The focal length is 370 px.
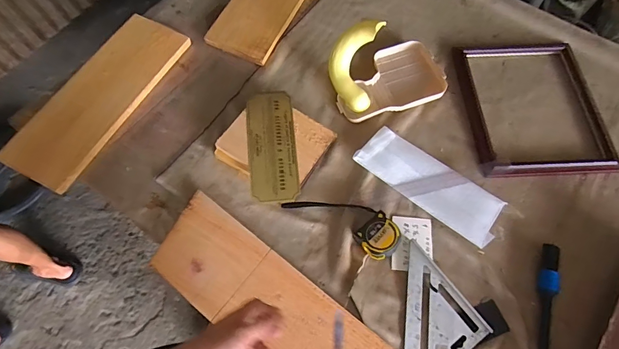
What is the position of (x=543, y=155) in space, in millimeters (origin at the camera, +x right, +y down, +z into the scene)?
(448, -37, 714)

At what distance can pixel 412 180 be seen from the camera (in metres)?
0.689

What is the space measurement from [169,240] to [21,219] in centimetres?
118.9

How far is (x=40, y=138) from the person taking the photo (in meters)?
0.709

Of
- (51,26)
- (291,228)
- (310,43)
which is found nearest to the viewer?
(291,228)

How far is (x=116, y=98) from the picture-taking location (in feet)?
2.504

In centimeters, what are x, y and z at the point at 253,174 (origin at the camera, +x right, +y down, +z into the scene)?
(-10.0, 0.0, 66.1)

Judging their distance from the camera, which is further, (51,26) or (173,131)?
(51,26)

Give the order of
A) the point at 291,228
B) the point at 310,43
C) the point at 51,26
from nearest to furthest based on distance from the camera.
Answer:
the point at 291,228 → the point at 310,43 → the point at 51,26

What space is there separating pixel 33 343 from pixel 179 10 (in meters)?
1.211

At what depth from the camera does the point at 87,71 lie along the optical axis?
30.62 inches

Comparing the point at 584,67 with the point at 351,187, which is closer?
the point at 351,187

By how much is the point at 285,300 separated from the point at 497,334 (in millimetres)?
338

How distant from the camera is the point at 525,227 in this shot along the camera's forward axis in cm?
66.0

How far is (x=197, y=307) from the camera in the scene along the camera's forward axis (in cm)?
60.5

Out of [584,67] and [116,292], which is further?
[116,292]

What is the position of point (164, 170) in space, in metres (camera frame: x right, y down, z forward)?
(-0.278, -0.007, 0.713)

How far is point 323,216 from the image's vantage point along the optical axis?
0.675 meters

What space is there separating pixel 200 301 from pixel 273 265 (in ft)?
0.435

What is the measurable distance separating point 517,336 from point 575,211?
260 mm

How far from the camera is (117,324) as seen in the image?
1.290 metres

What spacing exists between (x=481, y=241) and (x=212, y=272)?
464 mm

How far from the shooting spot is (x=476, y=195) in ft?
2.229
